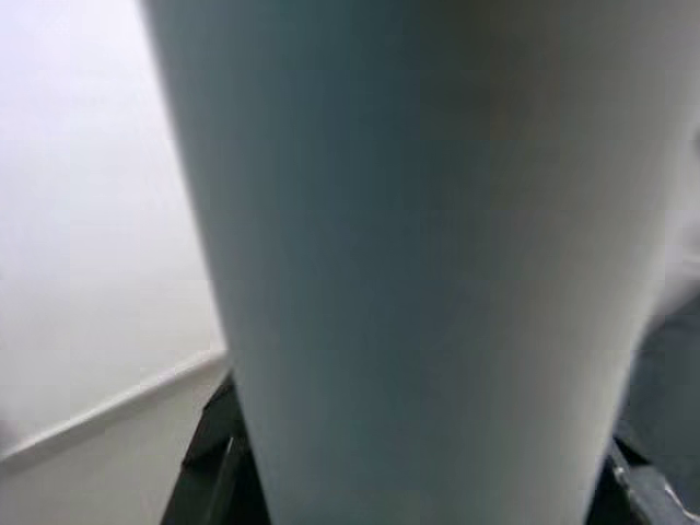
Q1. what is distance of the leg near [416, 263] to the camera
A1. Roughly 4.5 centimeters.

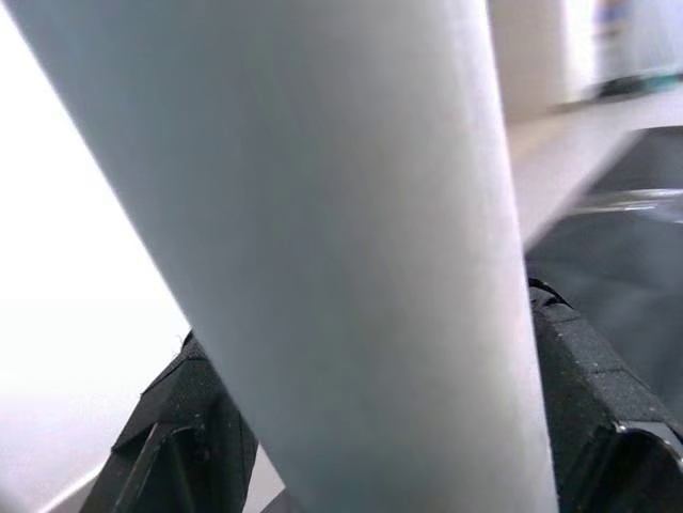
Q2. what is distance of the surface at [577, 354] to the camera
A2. Roughly 6.6 centimeters.

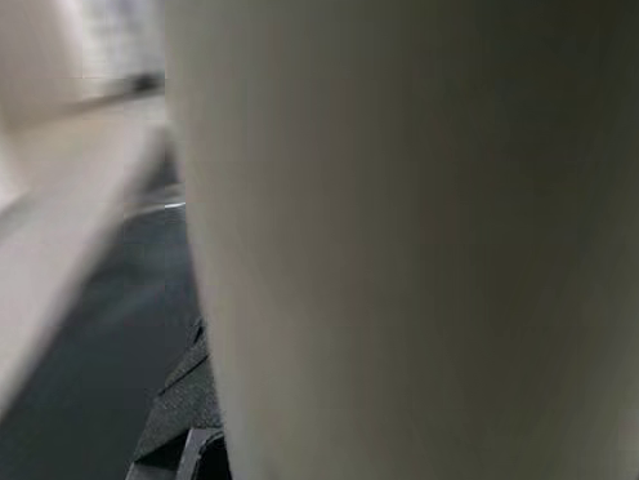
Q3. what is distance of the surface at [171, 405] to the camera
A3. Roughly 7.5 centimeters.

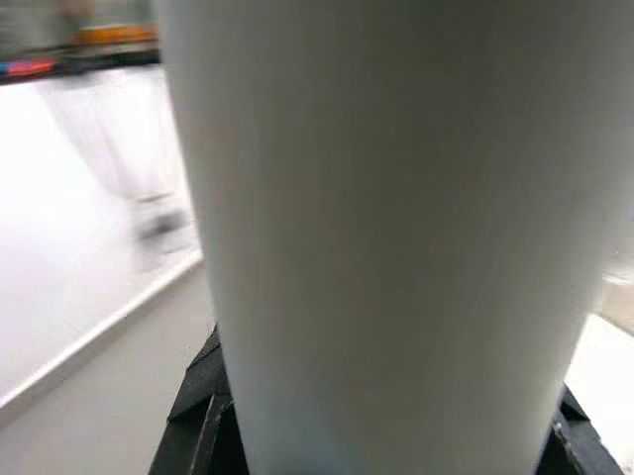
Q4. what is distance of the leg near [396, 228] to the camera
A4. Roughly 4.9 centimeters.

